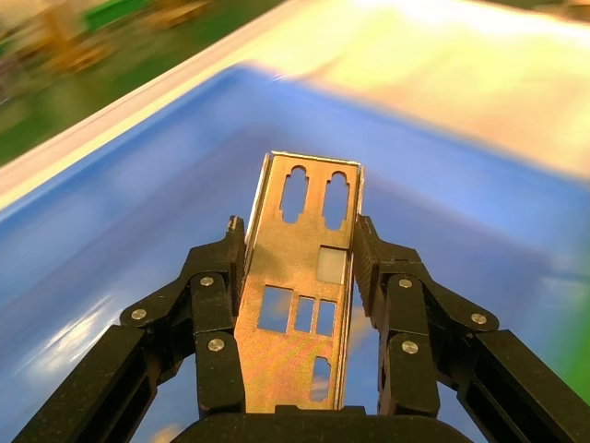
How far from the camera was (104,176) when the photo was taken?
1.470 feet

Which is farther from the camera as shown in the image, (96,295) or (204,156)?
(204,156)

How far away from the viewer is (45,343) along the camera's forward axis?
352mm

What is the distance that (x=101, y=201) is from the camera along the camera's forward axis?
441mm

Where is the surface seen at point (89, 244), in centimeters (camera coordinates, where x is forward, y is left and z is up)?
(42.4, 22.2, -2.4)

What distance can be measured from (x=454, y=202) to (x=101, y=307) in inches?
14.54

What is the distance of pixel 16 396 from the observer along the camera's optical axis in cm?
32.1

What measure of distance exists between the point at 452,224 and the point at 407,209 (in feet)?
0.151

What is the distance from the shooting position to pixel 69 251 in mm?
415

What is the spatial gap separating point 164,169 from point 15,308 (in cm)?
21.2

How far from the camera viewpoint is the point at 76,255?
41.6cm

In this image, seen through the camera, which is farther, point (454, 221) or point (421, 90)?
point (421, 90)

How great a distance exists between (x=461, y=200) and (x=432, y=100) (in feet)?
0.614

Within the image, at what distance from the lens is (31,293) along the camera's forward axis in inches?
15.30

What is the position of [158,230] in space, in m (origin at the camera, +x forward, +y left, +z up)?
(0.436, 0.151, -0.010)

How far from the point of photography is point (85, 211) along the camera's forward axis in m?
0.432

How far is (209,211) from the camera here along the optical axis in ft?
1.486

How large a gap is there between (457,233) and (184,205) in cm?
29.4

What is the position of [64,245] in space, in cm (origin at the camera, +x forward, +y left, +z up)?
(41.4, 24.4, -2.6)

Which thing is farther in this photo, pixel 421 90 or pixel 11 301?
pixel 421 90

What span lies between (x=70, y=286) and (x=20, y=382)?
0.096m
